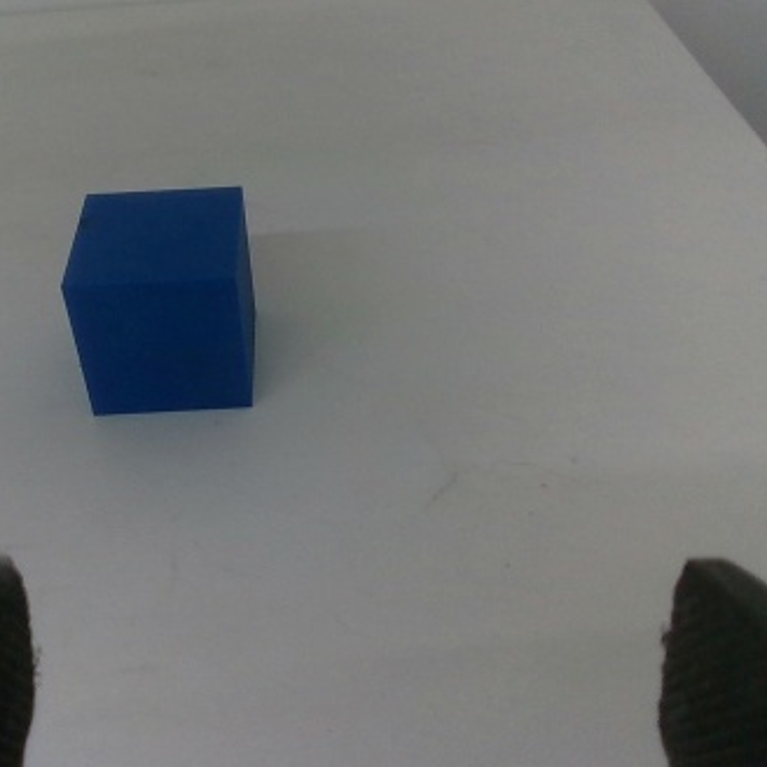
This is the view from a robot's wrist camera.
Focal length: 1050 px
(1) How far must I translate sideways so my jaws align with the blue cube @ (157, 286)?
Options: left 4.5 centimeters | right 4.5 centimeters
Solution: left 4.5 centimeters
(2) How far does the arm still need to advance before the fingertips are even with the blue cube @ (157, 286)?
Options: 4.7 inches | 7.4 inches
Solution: 7.4 inches
